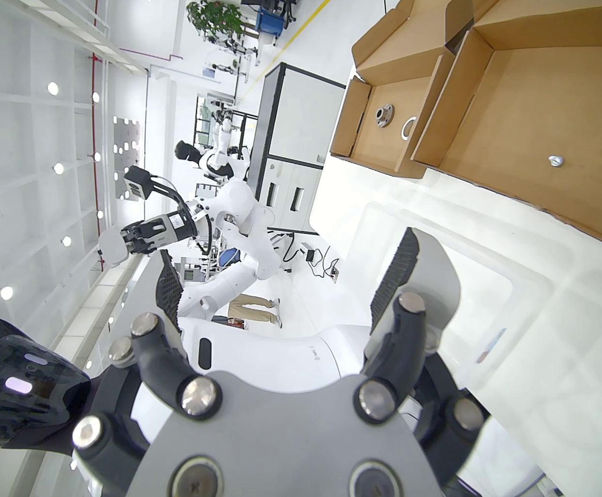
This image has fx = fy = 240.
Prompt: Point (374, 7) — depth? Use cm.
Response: 174.4 cm

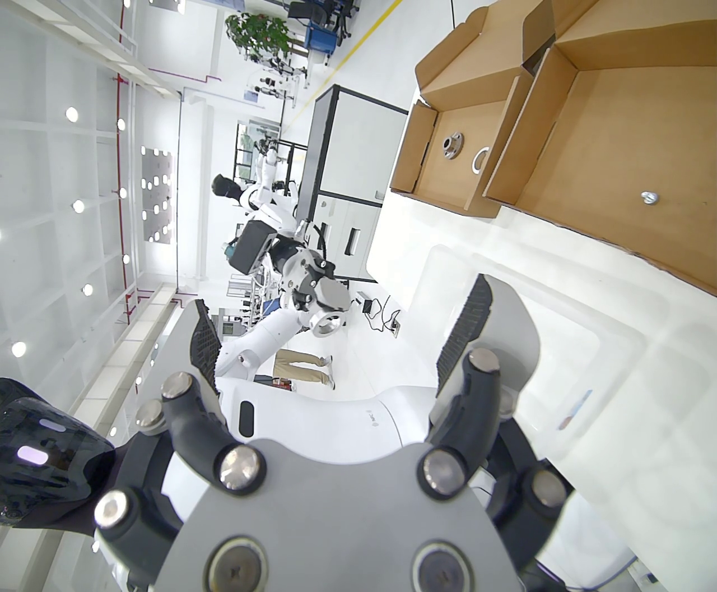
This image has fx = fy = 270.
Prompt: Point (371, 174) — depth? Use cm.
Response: 104.8 cm

